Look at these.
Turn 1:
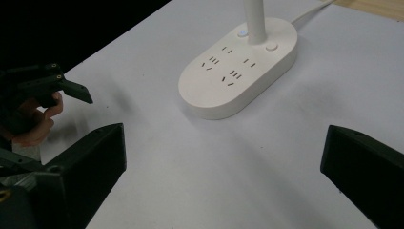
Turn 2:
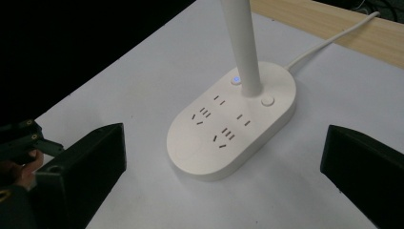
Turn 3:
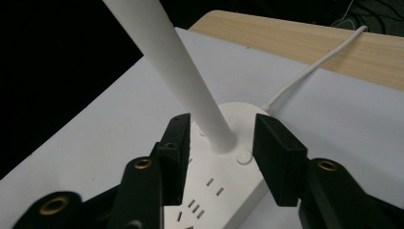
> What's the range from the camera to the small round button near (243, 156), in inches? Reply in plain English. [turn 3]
The distance from the camera to the small round button near (243, 156) is 7.1 inches.
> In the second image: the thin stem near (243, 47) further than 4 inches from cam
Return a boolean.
True
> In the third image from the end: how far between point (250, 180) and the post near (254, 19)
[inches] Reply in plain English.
Between point (250, 180) and the post near (254, 19), the distance is 7.3 inches.
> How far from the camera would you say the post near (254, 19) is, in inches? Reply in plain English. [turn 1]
The range from the camera to the post near (254, 19) is 9.7 inches.
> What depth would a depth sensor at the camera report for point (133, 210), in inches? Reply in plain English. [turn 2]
Point (133, 210) is at a depth of 10.1 inches.
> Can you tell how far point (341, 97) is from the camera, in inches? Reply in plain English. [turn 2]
The estimated depth of point (341, 97) from the camera is 9.6 inches.
